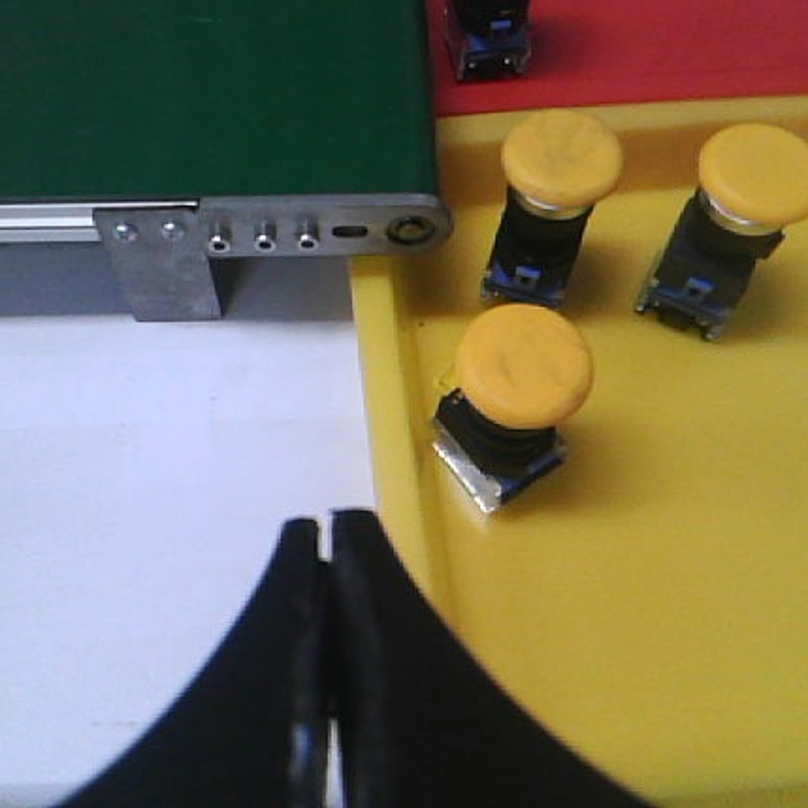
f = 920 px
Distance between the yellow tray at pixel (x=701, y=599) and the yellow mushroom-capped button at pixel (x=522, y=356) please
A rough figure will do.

11 centimetres or so.

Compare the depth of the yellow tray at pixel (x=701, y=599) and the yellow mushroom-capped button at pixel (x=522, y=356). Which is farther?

The yellow tray is further.

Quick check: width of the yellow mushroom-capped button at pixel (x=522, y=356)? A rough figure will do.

It's about 4 centimetres across.

